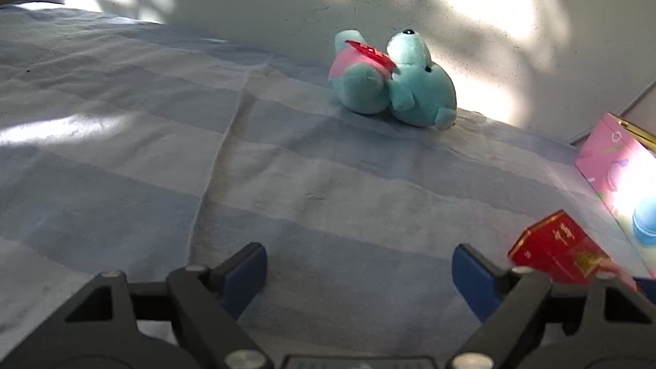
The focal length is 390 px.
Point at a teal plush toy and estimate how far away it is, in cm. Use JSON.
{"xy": [372, 81], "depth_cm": 27.4}
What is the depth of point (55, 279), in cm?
11.4
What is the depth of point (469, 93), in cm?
41.6
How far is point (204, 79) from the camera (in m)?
0.280
